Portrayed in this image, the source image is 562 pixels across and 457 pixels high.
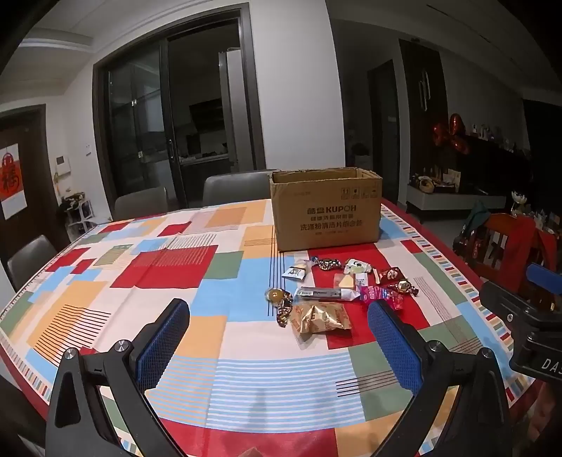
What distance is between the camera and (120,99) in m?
1.277

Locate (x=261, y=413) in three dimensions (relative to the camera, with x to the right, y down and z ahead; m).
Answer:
(-0.018, 0.187, 0.175)

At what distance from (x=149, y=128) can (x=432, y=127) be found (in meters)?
3.077

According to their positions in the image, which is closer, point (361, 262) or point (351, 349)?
point (351, 349)

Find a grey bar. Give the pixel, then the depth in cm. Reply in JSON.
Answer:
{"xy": [321, 294], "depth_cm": 32.3}

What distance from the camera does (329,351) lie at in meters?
0.244

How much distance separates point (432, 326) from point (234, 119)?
1830 millimetres

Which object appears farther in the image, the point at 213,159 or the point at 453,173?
the point at 213,159

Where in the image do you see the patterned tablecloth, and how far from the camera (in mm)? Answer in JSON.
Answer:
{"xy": [169, 267], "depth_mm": 459}

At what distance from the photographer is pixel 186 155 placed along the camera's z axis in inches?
142.85

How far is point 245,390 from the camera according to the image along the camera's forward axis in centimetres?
20.3

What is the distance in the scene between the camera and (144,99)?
4.322 ft

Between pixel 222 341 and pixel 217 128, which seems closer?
pixel 222 341

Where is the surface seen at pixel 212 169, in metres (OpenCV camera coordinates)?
(-1.124, -1.178, 3.420)

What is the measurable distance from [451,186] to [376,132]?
1675 millimetres

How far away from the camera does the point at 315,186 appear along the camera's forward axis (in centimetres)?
40.7

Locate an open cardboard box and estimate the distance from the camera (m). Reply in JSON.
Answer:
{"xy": [327, 211], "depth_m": 0.431}

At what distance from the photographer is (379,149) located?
312.6 cm

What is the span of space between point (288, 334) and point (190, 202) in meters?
3.753

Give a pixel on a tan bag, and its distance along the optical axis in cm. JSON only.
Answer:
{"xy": [321, 318], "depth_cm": 25.7}

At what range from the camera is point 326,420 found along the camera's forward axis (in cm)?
16.1
